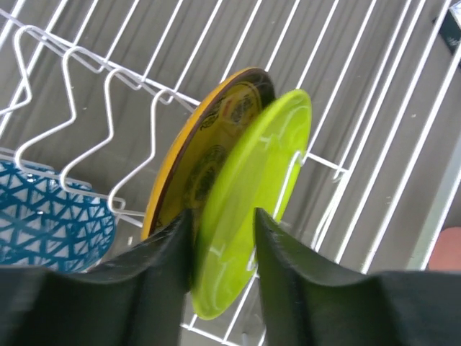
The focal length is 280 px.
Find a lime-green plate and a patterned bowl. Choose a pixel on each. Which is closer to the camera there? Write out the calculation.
Lime-green plate: pixel (250, 179), depth ≈ 14.9 cm
Patterned bowl: pixel (55, 228), depth ≈ 21.5 cm
Compare the depths: 14.9 < 21.5
Closer to the camera: lime-green plate
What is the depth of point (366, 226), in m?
0.268
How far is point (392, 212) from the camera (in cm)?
27.1
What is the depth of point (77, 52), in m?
0.243
